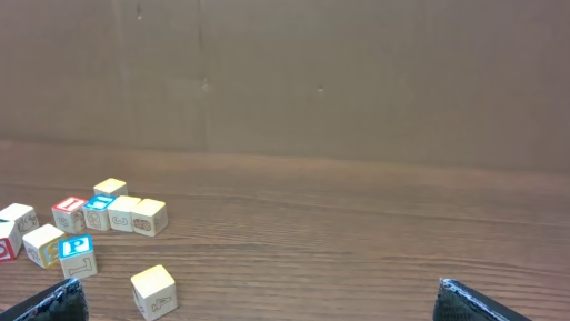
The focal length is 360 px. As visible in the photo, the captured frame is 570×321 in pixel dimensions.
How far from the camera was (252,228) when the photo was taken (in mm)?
436

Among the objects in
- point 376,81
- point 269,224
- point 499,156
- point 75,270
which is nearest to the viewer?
point 75,270

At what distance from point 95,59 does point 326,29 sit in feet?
1.25

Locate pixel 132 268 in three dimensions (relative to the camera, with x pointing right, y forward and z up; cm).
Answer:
(-15.8, 35.9, -11.2)

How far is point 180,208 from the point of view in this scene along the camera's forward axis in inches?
18.45

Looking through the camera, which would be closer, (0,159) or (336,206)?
(336,206)

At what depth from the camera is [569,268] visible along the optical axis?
40.3cm

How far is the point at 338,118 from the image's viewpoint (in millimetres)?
597

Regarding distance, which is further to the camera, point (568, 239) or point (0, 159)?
point (0, 159)

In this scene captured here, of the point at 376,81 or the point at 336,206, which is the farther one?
the point at 376,81

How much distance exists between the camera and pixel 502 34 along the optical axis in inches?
21.06

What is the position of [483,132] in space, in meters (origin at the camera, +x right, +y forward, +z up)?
(0.316, 0.597, 0.044)

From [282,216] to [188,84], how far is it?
0.28m

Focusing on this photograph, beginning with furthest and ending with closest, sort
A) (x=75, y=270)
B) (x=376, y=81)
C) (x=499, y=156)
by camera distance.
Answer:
(x=499, y=156), (x=376, y=81), (x=75, y=270)

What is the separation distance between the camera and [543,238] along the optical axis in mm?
449

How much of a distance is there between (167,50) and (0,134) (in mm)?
402

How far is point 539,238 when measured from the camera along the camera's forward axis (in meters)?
0.45

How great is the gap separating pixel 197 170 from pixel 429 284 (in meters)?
0.37

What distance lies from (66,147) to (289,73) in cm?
42.8

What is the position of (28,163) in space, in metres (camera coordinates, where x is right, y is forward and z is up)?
(-0.427, 0.565, -0.005)

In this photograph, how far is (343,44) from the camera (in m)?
0.55

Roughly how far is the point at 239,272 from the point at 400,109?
37.4 cm

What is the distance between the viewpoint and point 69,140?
65.2 cm
